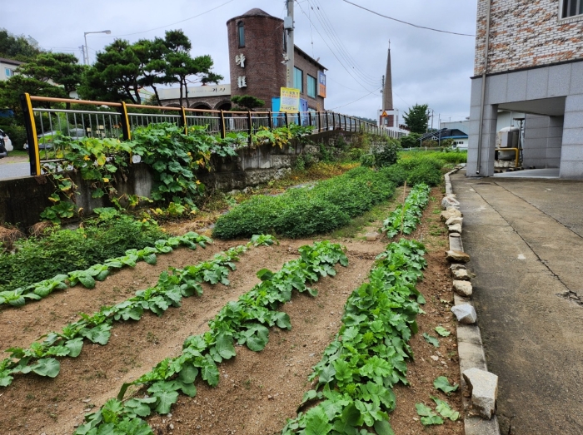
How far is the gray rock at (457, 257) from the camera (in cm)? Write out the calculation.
Endpoints: (446, 255), (469, 257)
Physical size ≈ 33.8 cm
Size in the image = √((469 - 446)² + (257 - 255)²) = 23 px
Focal length ≈ 380 px
Distance = focal length × physical size / size in the image = 380 × 33.8 / 23 = 558.4 cm
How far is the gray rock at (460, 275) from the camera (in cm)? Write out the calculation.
Endpoints: (452, 273), (470, 275)
Physical size ≈ 22.9 cm
Size in the image = √((470 - 452)² + (275 - 273)²) = 18 px
Distance = focal length × physical size / size in the image = 380 × 22.9 / 18 = 483.4 cm
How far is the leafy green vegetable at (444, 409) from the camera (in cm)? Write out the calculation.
Endpoints: (431, 398), (457, 419)
Physical size ≈ 23.3 cm
Size in the image = √((457 - 431)² + (419 - 398)²) = 33 px
Distance = focal length × physical size / size in the image = 380 × 23.3 / 33 = 268.3 cm
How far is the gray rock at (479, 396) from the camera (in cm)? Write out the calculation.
Endpoints: (474, 367), (490, 419)
Physical size ≈ 36.9 cm
Size in the image = √((490 - 474)² + (419 - 367)²) = 54 px
Distance = focal length × physical size / size in the image = 380 × 36.9 / 54 = 259.7 cm
